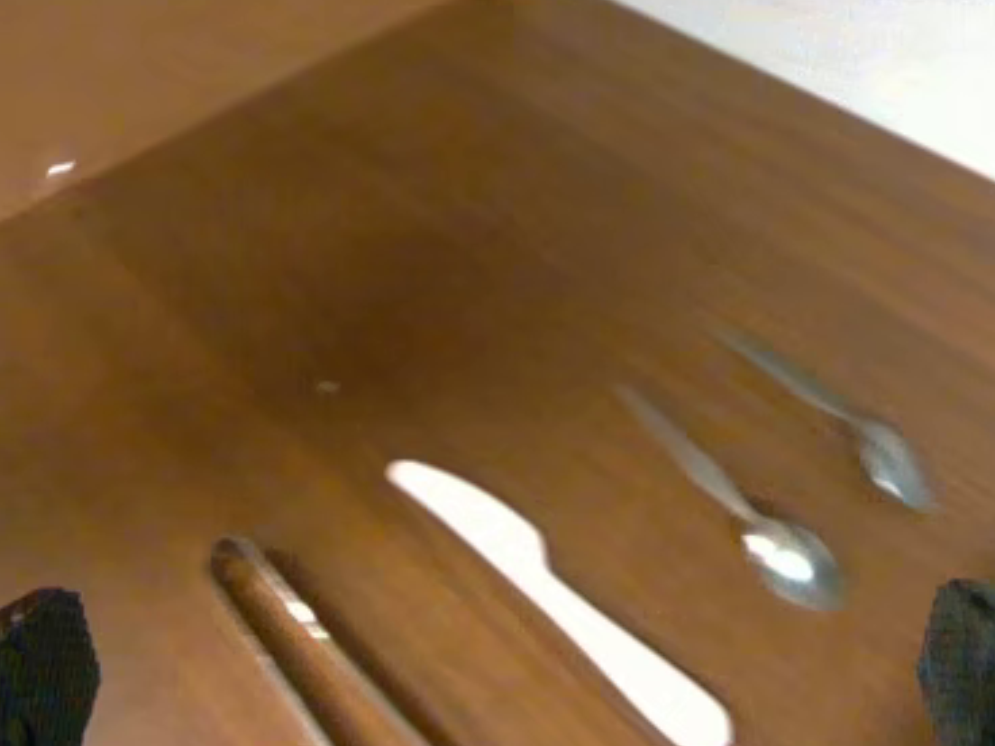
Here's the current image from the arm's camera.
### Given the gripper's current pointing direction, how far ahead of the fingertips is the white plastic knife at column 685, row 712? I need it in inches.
6.3in

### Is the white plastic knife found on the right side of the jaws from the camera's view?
yep

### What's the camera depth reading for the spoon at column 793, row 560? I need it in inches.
14.6in

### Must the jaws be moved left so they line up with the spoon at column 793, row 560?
nope

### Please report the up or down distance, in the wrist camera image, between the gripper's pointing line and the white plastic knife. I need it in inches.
8.1in down

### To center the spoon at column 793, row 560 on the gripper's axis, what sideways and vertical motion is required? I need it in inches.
4.6in right and 7.2in down

